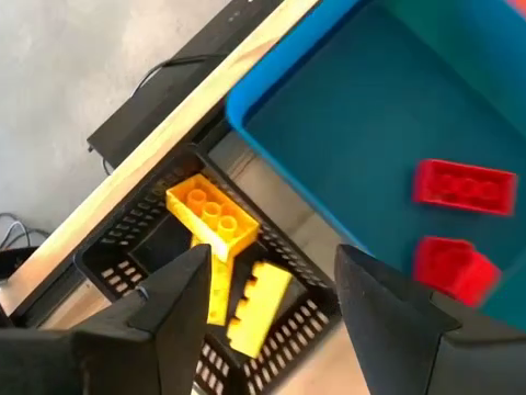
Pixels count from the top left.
Would light from a torch held at the yellow brick @ (x=264, y=290) have to travel left or right across the picture to reach the red block @ (x=457, y=185)?
Answer:
Right.
If a printer prints this photo starting from its top edge, which of the red block @ (x=457, y=185) or the yellow brick @ (x=264, y=290) gets printed first?
Answer:
The red block.
Seen from the camera, does reaching the red block @ (x=457, y=185) from its left put the hand between the yellow brick @ (x=264, y=290) and the red block @ (x=457, y=185)?
Answer:
Yes.
Would the NumPy slice img[:, :img.shape[1] // 2] include the part of the blue bin @ (x=399, y=82)?
Answer:
No.
